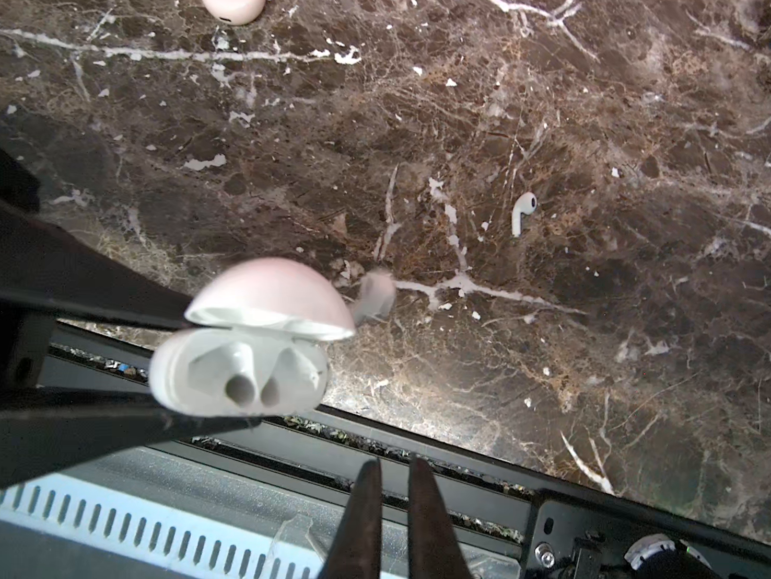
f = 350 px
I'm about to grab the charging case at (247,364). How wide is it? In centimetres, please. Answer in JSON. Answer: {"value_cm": 4.6}
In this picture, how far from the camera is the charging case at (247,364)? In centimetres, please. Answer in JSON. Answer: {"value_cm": 9.7}
